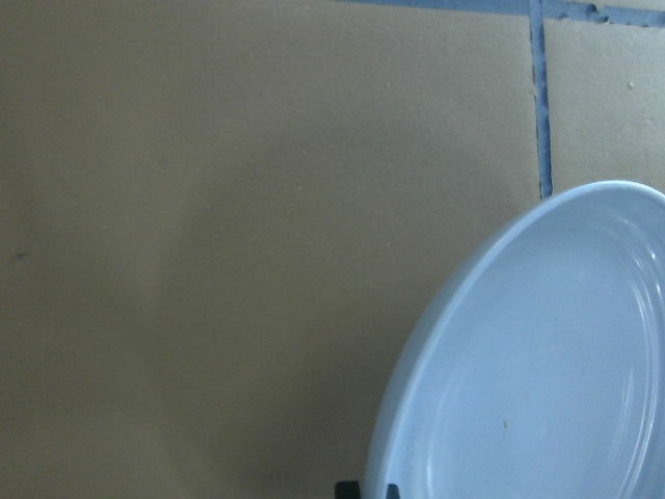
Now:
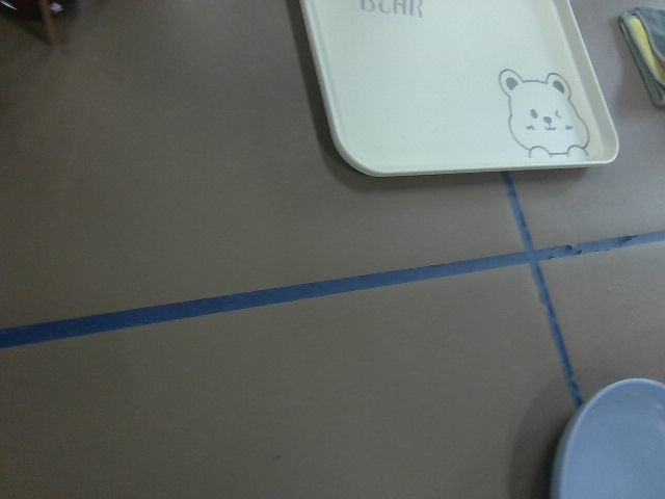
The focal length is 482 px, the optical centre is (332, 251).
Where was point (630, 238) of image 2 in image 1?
out of view
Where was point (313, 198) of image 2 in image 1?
out of view
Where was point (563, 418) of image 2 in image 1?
hidden
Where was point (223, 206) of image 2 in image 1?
out of view
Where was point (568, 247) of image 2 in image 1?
[592, 8]
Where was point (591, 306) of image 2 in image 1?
[603, 104]
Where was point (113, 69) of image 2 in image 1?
out of view
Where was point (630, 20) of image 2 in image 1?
out of view
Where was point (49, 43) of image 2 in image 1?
out of view
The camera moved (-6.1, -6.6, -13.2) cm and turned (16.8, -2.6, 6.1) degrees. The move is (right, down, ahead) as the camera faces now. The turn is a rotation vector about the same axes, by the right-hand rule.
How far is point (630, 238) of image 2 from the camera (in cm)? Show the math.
In image 1: out of view, so can't triangulate
Depth by eye ≈ 45.6 cm
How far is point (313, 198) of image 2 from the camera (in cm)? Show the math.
In image 1: out of view, so can't triangulate
Depth by eye ≈ 33.5 cm
